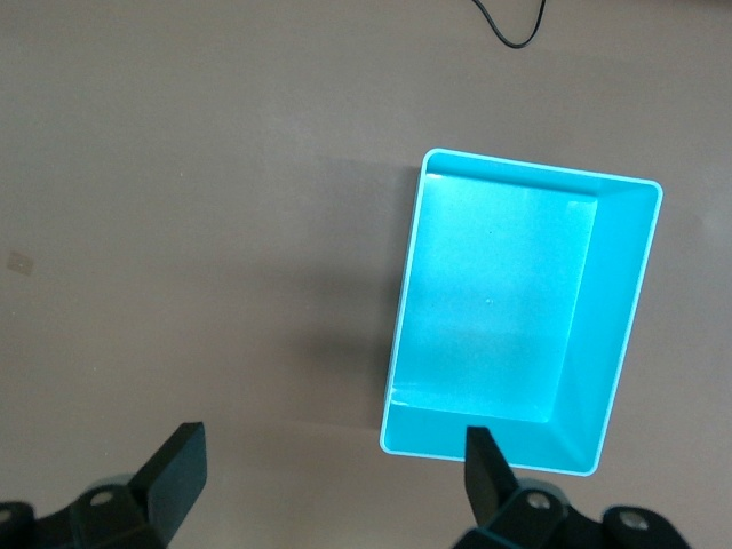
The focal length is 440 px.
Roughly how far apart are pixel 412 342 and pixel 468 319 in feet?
0.246

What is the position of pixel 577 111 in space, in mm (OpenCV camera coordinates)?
(244, -193, 515)

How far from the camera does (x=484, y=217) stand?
1.743ft

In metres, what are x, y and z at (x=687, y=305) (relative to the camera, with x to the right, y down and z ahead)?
(0.400, 0.037, 0.550)

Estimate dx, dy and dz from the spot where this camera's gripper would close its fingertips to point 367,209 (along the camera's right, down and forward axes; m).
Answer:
(0.009, -0.139, 0.365)

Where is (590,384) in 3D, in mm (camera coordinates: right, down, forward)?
(246, 120, 488)

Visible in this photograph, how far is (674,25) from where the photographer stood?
1.646 ft

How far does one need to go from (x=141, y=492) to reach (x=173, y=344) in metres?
0.476

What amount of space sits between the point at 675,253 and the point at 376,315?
1.232ft

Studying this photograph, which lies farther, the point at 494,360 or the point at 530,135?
the point at 494,360

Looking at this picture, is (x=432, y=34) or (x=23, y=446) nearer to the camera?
(x=432, y=34)

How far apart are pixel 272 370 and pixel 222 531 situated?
23.9 centimetres

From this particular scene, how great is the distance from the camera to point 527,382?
1.838 ft

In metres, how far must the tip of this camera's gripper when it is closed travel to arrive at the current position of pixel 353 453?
0.444

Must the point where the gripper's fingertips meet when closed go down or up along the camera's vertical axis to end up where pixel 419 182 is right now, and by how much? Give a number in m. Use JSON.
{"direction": "up", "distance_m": 0.152}

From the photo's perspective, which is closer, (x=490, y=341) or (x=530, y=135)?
(x=530, y=135)

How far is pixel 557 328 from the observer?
1.808 feet

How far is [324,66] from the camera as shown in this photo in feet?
1.656

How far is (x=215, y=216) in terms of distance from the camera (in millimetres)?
528

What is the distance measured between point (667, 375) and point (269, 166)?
0.564 m

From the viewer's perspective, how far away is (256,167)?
0.520 m

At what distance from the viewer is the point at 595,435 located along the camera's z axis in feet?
1.524

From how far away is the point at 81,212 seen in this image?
0.526 meters

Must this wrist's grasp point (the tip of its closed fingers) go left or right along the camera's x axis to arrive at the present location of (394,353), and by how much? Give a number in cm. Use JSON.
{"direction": "right", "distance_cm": 3.6}

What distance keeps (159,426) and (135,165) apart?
32.8 cm
